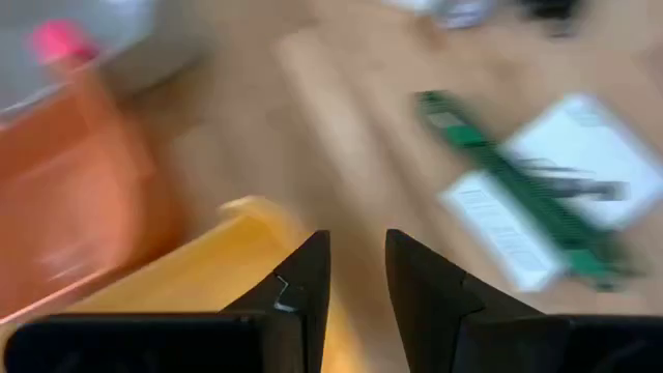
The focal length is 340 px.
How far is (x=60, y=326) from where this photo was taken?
0.111 ft

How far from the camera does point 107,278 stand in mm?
196

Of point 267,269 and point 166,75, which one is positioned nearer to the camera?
point 267,269

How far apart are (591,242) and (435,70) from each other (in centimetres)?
15.8

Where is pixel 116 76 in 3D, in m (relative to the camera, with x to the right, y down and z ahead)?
(-0.165, -0.086, 0.251)

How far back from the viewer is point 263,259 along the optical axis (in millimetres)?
249

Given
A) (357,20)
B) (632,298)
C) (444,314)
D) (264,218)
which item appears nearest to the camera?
(444,314)

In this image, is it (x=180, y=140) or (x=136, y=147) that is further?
(x=180, y=140)

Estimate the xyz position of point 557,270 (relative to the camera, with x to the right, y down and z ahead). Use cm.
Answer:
(14.6, 5.3, 21.7)

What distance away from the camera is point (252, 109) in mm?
272

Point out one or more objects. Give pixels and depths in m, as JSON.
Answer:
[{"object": "yellow bin", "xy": [224, 266], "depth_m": 0.252}]

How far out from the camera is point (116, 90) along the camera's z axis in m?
0.267

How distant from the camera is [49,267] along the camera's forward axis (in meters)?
0.269

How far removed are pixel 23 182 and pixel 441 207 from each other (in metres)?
0.345

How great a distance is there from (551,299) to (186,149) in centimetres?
29.2

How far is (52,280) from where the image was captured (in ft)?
0.877

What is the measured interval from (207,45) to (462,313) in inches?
11.76

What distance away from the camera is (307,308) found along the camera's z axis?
6.0cm
